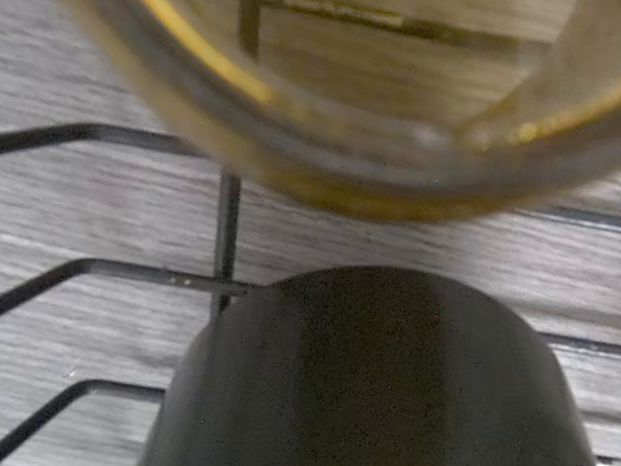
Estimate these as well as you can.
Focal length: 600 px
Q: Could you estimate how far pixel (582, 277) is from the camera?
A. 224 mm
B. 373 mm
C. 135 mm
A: C
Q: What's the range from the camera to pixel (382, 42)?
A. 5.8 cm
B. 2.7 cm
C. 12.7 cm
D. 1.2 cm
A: C
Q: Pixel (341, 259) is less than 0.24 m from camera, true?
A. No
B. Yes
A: B
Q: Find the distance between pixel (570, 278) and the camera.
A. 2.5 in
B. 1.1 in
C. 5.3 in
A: C
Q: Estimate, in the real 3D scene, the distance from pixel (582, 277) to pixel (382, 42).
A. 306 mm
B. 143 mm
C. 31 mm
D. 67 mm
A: D
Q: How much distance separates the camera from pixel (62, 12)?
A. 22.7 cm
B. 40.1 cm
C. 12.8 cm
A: C
